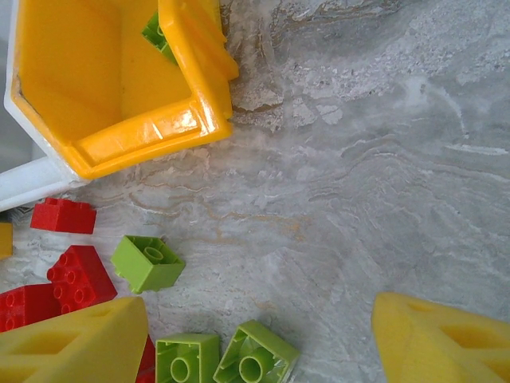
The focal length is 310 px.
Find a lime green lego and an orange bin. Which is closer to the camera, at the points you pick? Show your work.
Lime green lego: pixel (142, 259), depth ≈ 18.5 cm
Orange bin: pixel (107, 100), depth ≈ 24.4 cm
Comparison: 18.5 < 24.4
Answer: lime green lego
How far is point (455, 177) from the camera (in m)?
0.15
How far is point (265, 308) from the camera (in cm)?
18.1
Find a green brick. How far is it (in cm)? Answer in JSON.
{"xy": [186, 357], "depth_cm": 17.3}
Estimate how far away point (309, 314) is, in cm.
17.0
